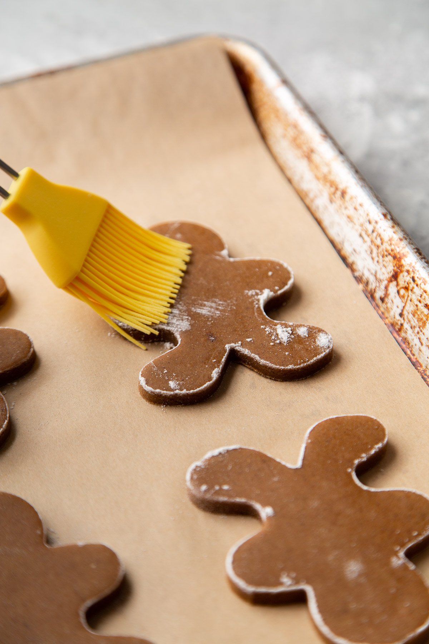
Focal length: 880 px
> In the real world, how wide is the gingerbread man dough cutout at (228, 324)?
Around 5.9cm across.
> Width across the yellow brush bristle, please.
Somewhere near 4.6cm.
